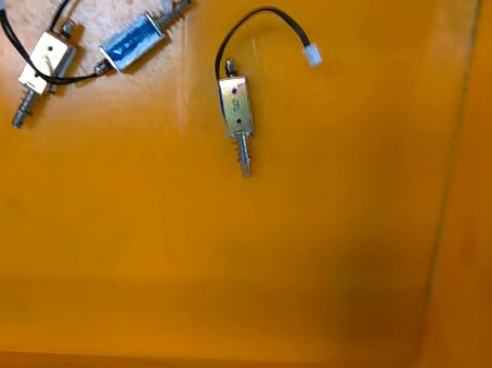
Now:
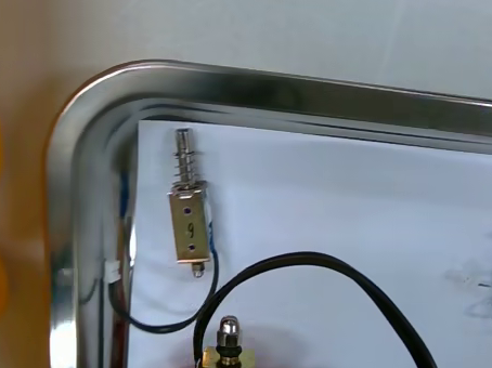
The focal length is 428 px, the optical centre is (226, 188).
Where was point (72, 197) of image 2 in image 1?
out of view
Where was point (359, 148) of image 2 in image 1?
out of view
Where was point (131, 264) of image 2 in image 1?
out of view
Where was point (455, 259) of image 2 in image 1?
out of view
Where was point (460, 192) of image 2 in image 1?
out of view
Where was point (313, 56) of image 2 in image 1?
out of view
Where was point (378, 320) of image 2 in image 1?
out of view
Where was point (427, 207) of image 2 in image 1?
out of view
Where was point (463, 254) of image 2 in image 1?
out of view
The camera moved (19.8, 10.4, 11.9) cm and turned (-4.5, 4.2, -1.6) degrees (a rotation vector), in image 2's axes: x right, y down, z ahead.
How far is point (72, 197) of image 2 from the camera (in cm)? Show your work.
Same point in image 1: out of view, so can't triangulate
Estimated depth ≈ 14.5 cm
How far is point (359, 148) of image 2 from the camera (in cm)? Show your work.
Same point in image 1: out of view, so can't triangulate
Estimated depth ≈ 17.3 cm
